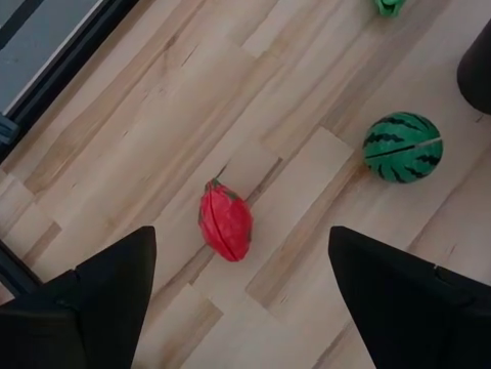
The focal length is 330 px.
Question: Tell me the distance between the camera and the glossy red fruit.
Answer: Estimated at 290 millimetres.

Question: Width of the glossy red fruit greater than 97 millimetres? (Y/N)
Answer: N.

